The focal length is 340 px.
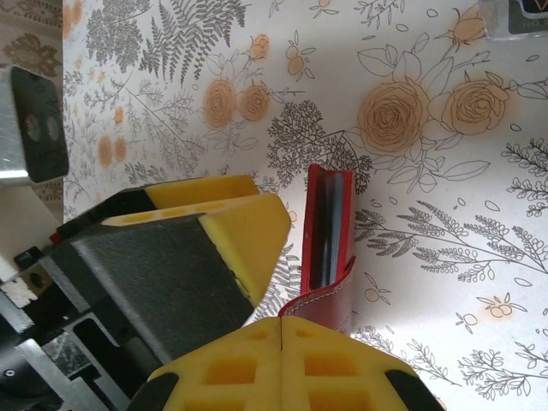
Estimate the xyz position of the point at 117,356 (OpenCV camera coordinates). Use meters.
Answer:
(-0.052, 0.050, 0.109)

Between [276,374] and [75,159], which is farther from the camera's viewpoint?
[75,159]

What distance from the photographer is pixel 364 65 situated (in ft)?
0.64

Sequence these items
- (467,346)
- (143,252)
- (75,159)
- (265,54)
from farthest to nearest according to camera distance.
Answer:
(75,159) → (265,54) → (467,346) → (143,252)

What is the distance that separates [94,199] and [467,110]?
1.437 ft

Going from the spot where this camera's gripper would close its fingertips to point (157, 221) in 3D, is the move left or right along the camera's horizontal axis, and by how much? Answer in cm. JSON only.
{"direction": "left", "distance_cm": 3.7}

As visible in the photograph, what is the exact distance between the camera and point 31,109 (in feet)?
0.42

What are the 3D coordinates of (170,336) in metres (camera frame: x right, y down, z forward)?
(-0.032, 0.039, 0.100)

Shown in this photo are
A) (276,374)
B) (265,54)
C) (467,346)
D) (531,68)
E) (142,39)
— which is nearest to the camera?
(276,374)

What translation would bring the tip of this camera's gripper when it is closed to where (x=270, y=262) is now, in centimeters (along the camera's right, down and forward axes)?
(-0.3, -1.6, 2.1)

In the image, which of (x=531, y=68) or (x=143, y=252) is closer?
(x=143, y=252)

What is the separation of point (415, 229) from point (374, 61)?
0.10m

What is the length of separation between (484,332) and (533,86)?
117mm

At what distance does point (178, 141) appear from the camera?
1.032 feet

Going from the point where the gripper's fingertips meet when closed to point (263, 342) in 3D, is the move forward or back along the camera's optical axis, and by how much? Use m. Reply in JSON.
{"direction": "back", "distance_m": 0.019}

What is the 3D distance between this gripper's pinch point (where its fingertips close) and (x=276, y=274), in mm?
154

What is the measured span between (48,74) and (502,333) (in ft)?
2.18

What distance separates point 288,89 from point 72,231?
16.0 centimetres

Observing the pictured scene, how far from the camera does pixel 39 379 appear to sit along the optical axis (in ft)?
0.42

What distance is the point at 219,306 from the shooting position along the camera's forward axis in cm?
10.3

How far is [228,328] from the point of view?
0.10m

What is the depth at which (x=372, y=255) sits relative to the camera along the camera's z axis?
0.650 feet

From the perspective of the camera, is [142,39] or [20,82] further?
[142,39]

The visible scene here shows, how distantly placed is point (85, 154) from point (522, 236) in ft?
1.60

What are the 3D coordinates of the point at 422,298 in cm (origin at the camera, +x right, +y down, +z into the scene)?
(7.9, 5.1, 18.0)

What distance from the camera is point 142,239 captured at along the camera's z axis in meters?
0.09

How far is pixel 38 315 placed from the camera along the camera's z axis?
0.361ft
